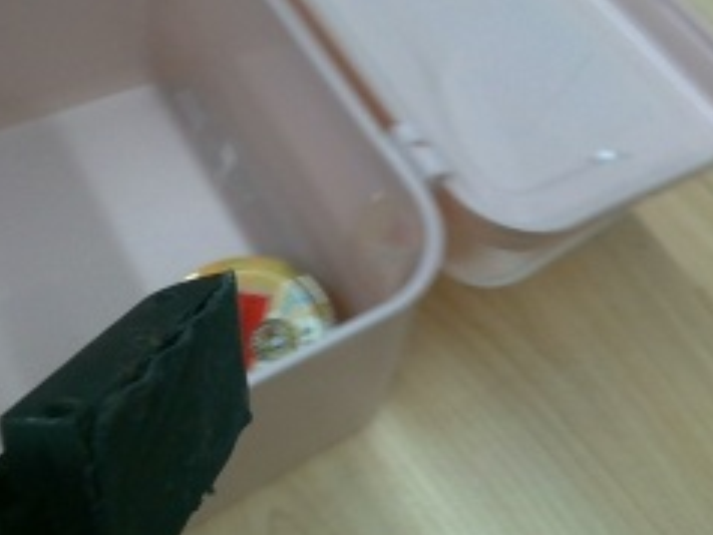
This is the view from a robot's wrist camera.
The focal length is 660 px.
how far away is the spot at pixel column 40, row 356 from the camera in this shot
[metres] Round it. 0.28 m.
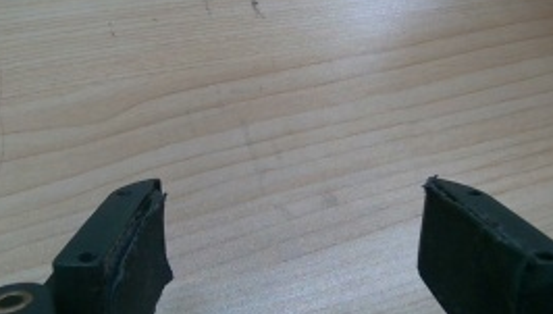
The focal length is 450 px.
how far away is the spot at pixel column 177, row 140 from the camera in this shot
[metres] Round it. 0.17 m.
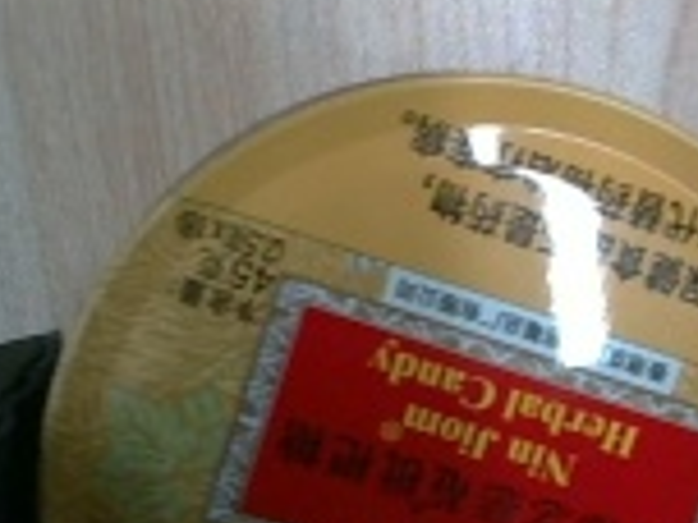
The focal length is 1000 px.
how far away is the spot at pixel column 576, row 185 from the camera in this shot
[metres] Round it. 0.07 m.
